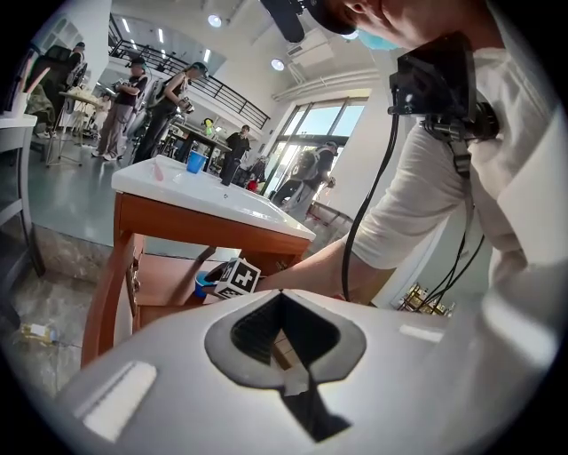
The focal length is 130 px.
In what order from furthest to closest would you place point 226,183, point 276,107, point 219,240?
point 276,107, point 226,183, point 219,240

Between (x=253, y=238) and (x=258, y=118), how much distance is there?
259.25 inches

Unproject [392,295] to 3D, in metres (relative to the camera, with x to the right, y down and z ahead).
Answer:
(1.728, 1.099, 1.595)

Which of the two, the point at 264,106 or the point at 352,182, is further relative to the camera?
the point at 264,106

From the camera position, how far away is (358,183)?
7.774 ft

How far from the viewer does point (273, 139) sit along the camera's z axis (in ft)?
15.890

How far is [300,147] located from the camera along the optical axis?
13.568 ft

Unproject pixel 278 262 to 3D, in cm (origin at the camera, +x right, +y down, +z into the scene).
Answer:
(-1.6, 16.4, 57.1)

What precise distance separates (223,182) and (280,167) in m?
4.383

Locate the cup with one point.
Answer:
(205, 283)

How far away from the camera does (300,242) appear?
0.501 meters

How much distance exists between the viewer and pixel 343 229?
81.47 inches

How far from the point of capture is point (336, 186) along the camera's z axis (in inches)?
105.51

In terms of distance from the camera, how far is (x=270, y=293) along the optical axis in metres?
0.096

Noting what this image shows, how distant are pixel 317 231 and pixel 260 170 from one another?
3.384 metres

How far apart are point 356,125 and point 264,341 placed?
394.2cm

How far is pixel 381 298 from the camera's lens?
1.701 metres

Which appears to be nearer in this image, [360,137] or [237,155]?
[237,155]

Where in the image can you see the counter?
(205, 191)
